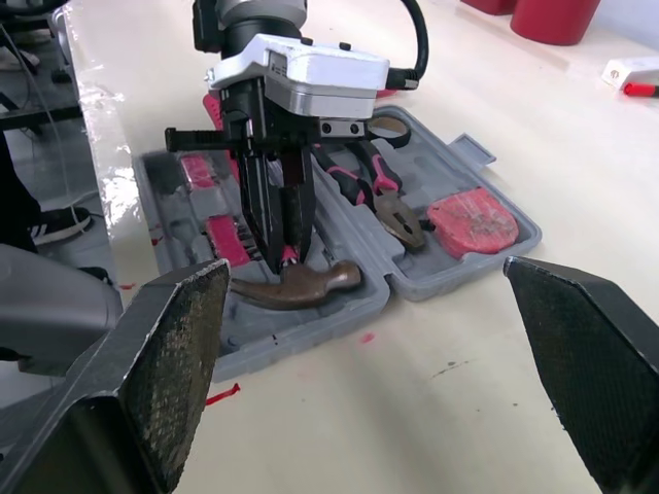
Which one's nearer, the point at (145, 327) or the point at (39, 305)?
The point at (145, 327).
Find the depth of the point at (479, 174). Roughly is fine.
32cm.
Guess how far the point at (412, 192) is from the lens. Roughly is fine.
31cm.
I'd like to know which is nearer the camera: the point at (268, 175) or the point at (541, 213).
The point at (268, 175).
How far is the point at (452, 84) from me, looking through this camera? Roughly is fine.
46cm.
